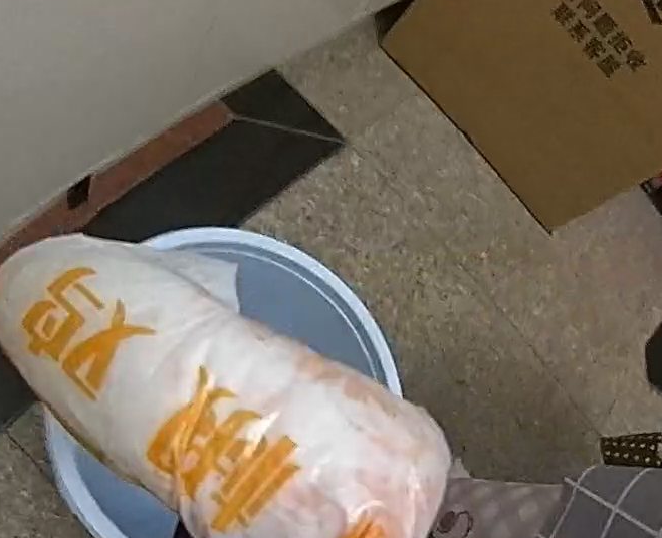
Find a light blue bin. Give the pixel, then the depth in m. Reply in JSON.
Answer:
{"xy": [333, 318], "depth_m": 0.470}

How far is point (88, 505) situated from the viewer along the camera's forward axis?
0.32m

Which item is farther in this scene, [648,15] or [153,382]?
[648,15]

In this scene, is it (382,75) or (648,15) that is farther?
(382,75)

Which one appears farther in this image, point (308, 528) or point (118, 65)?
point (118, 65)

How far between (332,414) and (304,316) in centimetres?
38.6

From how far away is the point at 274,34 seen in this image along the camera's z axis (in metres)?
0.70

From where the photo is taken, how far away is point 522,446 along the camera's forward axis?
828 mm

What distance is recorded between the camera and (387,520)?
0.10 m

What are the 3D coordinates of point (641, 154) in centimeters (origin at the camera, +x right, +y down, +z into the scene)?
(47.0, -18.9, 85.1)

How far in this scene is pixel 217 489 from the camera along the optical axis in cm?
9.5

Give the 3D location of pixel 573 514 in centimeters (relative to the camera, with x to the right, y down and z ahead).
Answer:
(14.3, 13.7, 31.9)

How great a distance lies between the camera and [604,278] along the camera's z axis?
3.486 ft

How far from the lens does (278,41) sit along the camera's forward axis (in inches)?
28.78

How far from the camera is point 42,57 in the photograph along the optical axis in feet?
1.24

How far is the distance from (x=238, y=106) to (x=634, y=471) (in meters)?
0.69

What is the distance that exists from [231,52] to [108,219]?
0.770ft

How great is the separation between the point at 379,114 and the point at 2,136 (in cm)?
63.3
